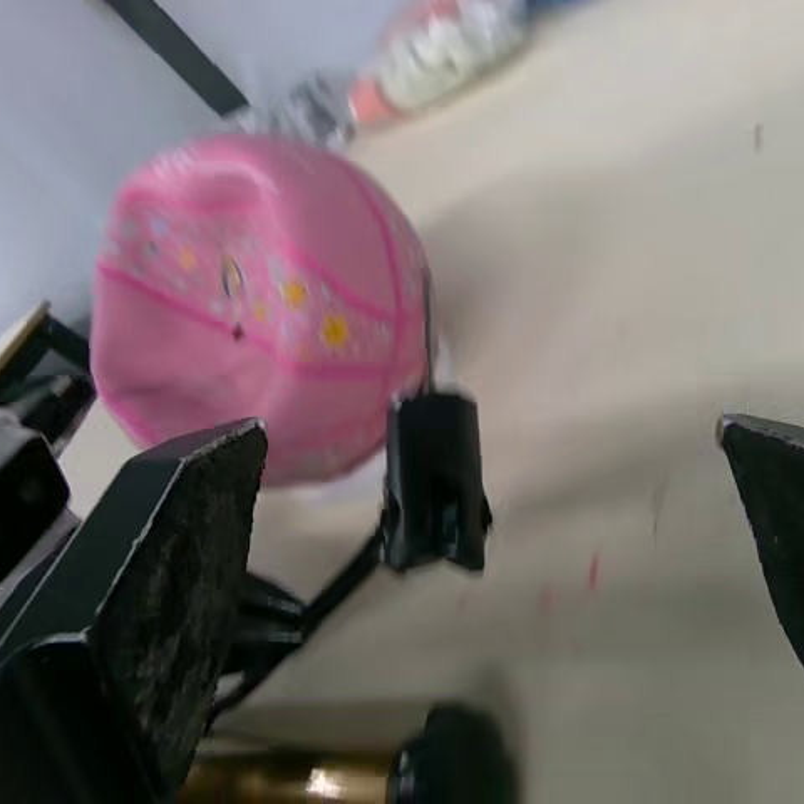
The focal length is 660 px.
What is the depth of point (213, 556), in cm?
7.8
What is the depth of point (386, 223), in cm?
26.6
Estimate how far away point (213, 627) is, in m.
0.08
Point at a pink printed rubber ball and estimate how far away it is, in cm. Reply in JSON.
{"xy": [258, 280], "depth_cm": 27.3}
